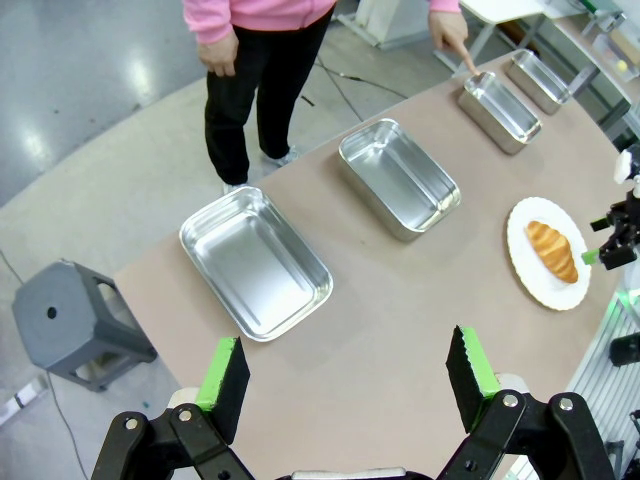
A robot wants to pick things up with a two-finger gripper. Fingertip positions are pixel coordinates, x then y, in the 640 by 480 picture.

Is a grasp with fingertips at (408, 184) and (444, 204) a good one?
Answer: No

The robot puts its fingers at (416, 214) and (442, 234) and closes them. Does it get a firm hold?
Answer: Yes

